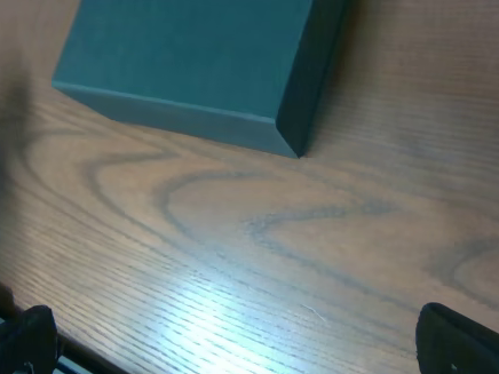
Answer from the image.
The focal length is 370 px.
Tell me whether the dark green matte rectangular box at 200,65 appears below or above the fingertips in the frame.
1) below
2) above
2)
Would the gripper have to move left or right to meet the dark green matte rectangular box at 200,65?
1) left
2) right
1)
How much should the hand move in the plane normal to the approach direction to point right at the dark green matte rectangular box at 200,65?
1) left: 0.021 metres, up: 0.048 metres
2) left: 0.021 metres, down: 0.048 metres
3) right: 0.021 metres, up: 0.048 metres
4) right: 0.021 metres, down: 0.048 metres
1)
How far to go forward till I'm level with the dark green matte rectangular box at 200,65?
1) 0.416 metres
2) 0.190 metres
2)
